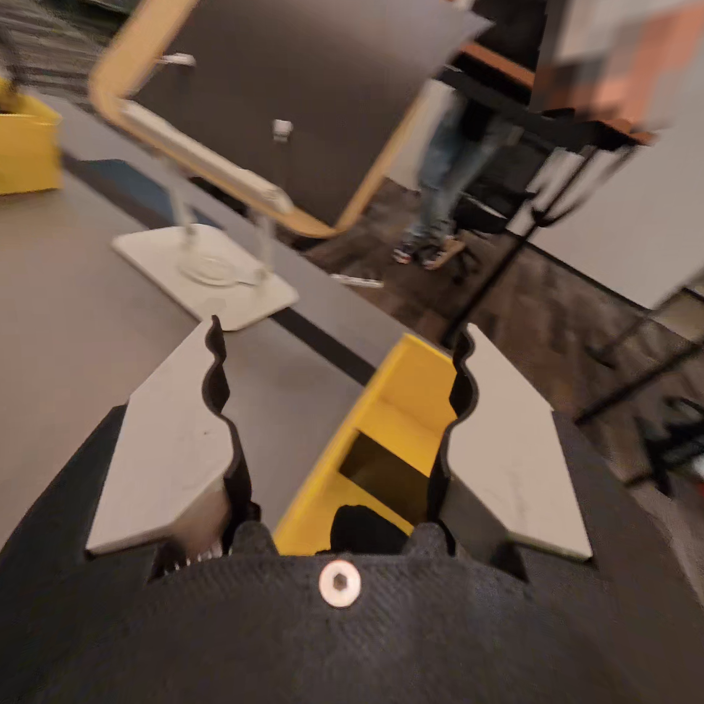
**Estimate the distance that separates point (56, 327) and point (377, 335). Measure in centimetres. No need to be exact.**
41

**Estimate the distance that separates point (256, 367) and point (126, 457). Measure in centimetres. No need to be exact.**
35

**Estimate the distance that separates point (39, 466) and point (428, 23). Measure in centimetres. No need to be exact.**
63

